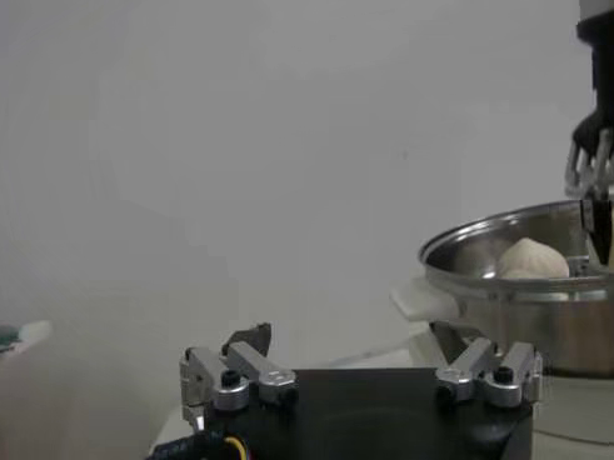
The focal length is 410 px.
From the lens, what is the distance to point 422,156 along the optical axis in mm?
663

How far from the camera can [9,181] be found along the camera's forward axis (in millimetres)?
665

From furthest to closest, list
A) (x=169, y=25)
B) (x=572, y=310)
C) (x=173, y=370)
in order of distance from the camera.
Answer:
(x=173, y=370) > (x=169, y=25) > (x=572, y=310)

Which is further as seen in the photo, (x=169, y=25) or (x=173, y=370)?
(x=173, y=370)

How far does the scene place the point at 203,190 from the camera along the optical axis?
0.669 m

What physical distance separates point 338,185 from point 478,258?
0.854 feet

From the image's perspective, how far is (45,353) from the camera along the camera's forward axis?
2.320 feet

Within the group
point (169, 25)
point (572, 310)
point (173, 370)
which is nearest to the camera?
point (572, 310)

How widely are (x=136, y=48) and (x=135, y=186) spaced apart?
0.687 ft

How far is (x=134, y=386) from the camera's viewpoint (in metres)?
0.717

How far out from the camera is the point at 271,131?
0.656 m

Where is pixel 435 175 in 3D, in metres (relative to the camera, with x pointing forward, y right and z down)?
(0.668, 0.213, -0.090)

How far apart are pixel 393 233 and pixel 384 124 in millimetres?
178

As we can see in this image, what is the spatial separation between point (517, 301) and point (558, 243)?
26.4cm

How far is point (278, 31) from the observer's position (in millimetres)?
635

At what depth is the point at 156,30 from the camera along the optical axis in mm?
634

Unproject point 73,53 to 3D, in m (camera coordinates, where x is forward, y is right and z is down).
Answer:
(0.638, -0.351, -0.266)

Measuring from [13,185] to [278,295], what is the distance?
0.449 meters

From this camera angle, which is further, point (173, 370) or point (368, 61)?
point (173, 370)

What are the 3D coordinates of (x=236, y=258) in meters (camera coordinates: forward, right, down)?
(0.685, -0.114, 0.046)

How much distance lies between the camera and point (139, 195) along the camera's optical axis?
2.195 ft

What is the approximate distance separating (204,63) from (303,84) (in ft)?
0.505
